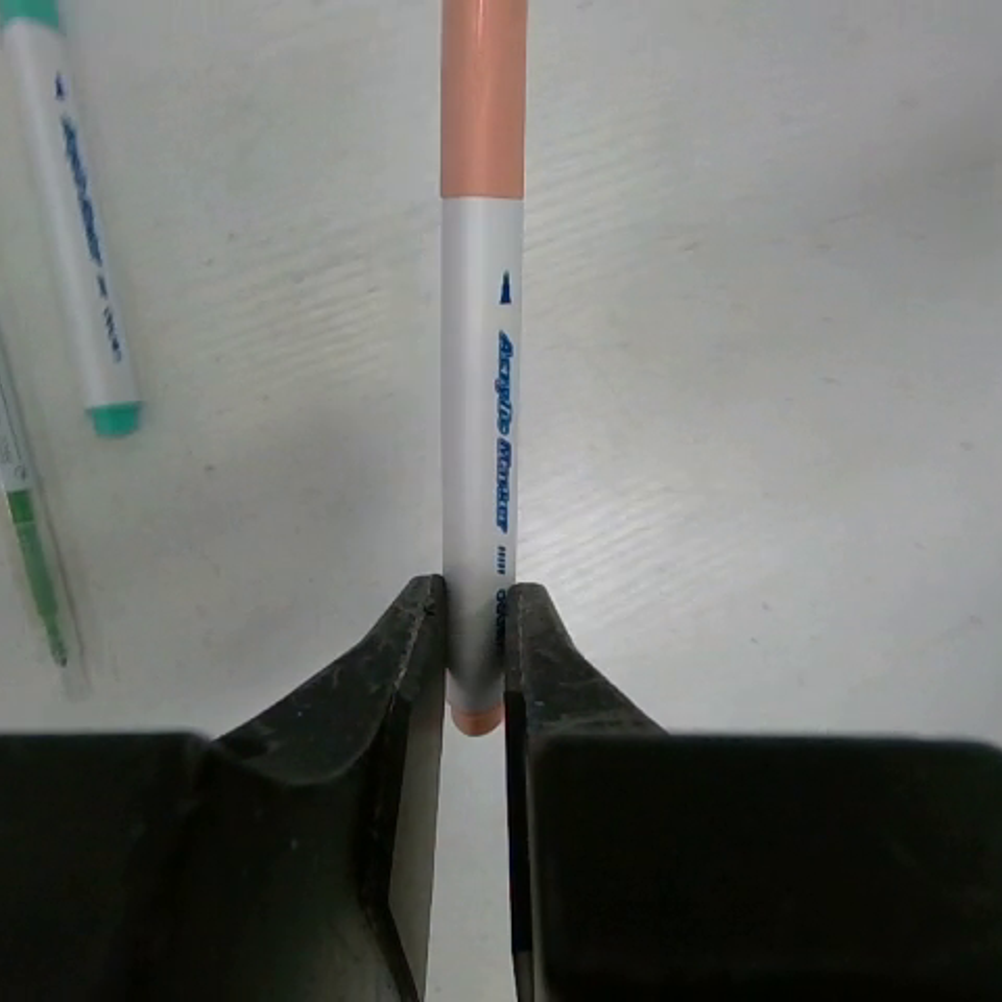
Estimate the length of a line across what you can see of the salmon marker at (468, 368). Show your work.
True size: about 1.2 cm
Endpoints: (441, 368), (518, 368)
Size in pixels = 518 - 441 = 77 px
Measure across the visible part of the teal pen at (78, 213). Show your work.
True size: about 1.1 cm
Endpoints: (47, 221), (96, 210)
Size in pixels = sqrt((96 - 47)^2 + (221 - 210)^2) = 50 px
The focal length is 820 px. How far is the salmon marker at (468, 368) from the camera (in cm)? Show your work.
Distance from the camera = focal length * true size / size in pixels = 820 * 1.2 / 77 = 12.8 cm
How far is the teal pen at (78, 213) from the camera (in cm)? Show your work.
Distance from the camera = focal length * true size / size in pixels = 820 * 1.1 / 50 = 18.0 cm
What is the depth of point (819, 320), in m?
0.24
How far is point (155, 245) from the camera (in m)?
0.20
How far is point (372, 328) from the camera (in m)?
0.21
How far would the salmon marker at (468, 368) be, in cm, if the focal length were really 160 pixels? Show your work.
Distance from the camera = focal length * true size / size in pixels = 160 * 1.2 / 77 = 2.5 cm
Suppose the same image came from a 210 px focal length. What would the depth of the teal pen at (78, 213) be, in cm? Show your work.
Distance from the camera = focal length * true size / size in pixels = 210 * 1.1 / 50 = 4.6 cm
